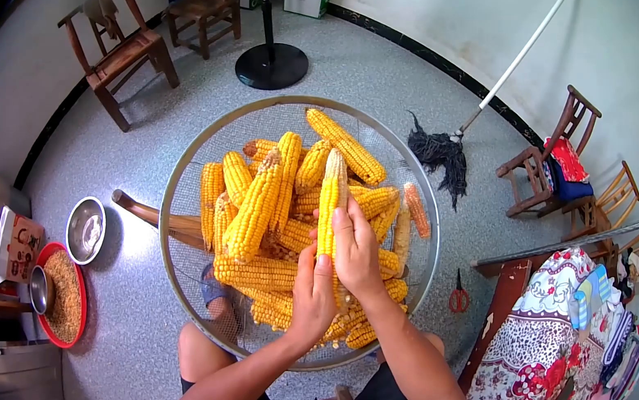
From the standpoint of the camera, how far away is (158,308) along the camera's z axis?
0.707 metres

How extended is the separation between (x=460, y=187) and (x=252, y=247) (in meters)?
1.004

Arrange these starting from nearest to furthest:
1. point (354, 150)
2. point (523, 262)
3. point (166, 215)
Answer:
point (166, 215) → point (354, 150) → point (523, 262)

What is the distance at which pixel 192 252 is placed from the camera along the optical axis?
783 millimetres

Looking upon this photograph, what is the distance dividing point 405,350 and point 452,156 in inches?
38.32

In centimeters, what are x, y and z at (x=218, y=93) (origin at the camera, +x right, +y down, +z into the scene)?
(-48.5, -51.5, 106.6)

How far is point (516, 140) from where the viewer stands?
1233mm

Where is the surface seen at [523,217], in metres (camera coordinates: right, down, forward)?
(1.106, 0.074, 1.038)

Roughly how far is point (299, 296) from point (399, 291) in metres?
0.218

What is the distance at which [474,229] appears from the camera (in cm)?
97.9

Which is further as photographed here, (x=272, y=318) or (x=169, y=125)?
(x=169, y=125)

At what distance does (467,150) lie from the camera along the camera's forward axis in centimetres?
111.6

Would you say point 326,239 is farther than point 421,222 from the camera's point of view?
No

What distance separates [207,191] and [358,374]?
30.10 inches

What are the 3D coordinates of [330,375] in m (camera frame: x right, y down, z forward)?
(0.030, 0.594, 0.711)

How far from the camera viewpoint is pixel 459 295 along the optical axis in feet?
2.828

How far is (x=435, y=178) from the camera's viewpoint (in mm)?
1024

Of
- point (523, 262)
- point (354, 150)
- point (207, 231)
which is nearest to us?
point (207, 231)

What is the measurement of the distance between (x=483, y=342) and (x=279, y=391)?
0.710 m

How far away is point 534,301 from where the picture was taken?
48.9 centimetres

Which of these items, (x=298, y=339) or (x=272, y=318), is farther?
(x=272, y=318)

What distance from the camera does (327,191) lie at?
356mm

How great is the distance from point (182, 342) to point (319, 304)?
0.770 feet
